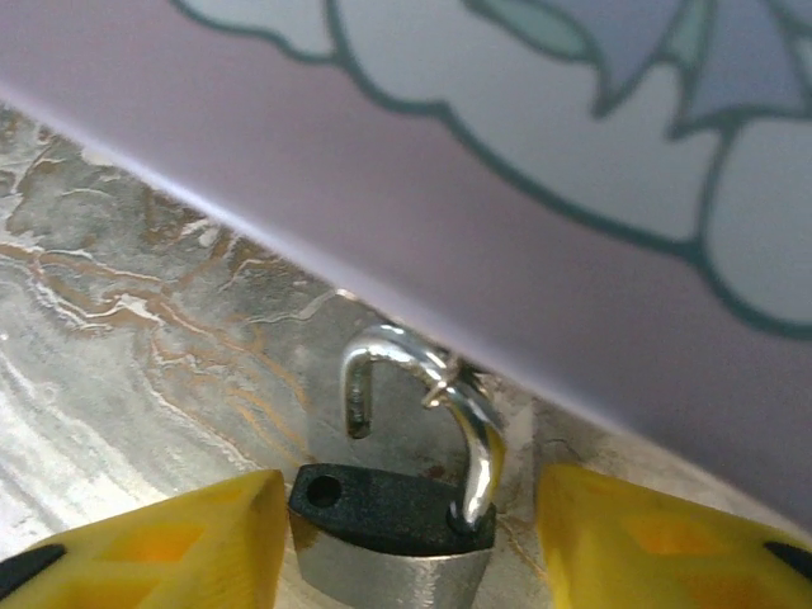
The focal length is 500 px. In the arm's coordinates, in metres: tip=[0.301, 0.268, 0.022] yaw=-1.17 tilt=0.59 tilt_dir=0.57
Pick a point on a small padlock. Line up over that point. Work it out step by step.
Small padlock: pixel (387, 541)
Spot straight below the gripper: (413, 492)
Offset right in the picture ≈ -0.003 m
Offset up in the picture ≈ -0.004 m
Picture right, in the arm's axes = (cos(yaw), sin(yaw)) = (cos(-1.17), sin(-1.17)) = (0.390, -0.921)
Picture up, in the arm's axes = (-sin(yaw), cos(yaw)) = (0.921, 0.390)
Move = offset right × picture right + offset up × picture up = -0.003 × (0.390, -0.921) + (-0.004) × (0.921, 0.390) = (-0.005, 0.001) m
New position = tip + move = (0.301, 0.268) + (-0.005, 0.001) = (0.296, 0.269) m
Length of the move = √((-0.005)² + 0.001²) = 0.005 m
Already lined up (within 0.02 m)? 0.005 < 0.02, so yes
